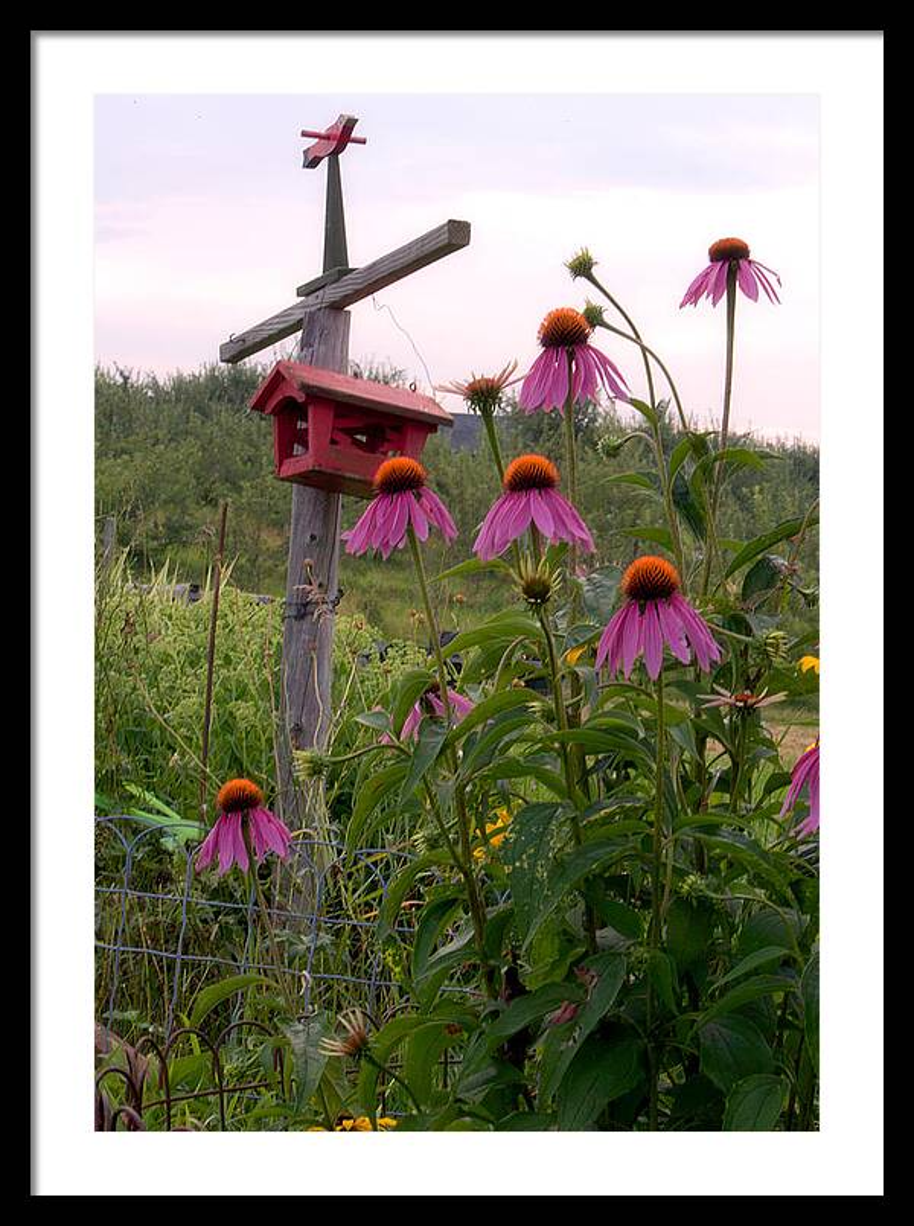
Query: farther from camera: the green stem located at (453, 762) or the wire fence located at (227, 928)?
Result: The wire fence.
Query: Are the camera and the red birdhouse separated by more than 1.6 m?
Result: Yep.
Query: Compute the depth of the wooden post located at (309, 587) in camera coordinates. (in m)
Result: 2.5 m.
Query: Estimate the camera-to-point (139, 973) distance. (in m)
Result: 2.5 m.
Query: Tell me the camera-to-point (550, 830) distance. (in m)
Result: 1.6 m.
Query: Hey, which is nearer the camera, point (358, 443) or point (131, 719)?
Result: Point (358, 443).
